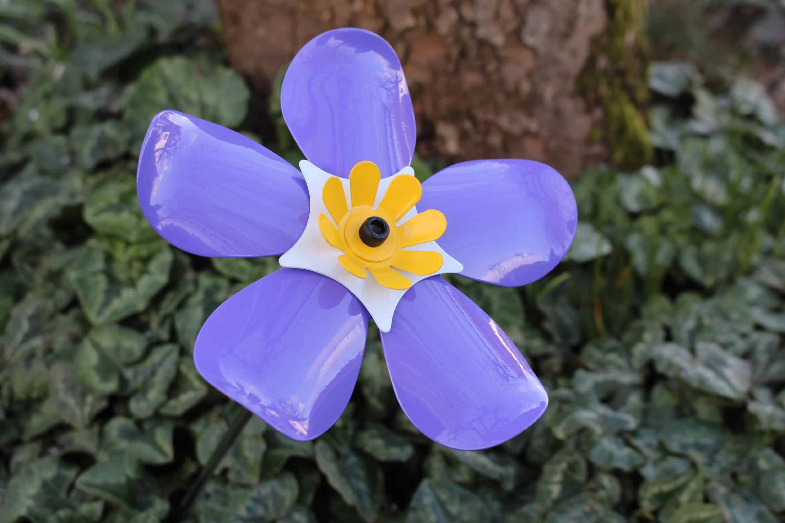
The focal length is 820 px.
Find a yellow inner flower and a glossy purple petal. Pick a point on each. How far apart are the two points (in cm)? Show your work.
Yellow inner flower: pixel (386, 226), depth ≈ 27.1 cm
Glossy purple petal: pixel (458, 370), depth ≈ 27.9 cm
Gap in the image plane ≈ 5.4 cm
Depth gap = 27.9 − 27.1 = 0.8 cm
Straight-line distance = √(gap in the image plane² + depth gap²) = √(5.4² + 0.8²) = 5.5 cm
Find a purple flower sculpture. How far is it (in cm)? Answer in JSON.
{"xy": [356, 242], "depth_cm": 27.1}
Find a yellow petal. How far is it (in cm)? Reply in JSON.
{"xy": [419, 262], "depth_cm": 28.0}
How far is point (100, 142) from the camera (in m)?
0.482
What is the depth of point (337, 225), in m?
0.276
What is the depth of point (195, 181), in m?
0.267
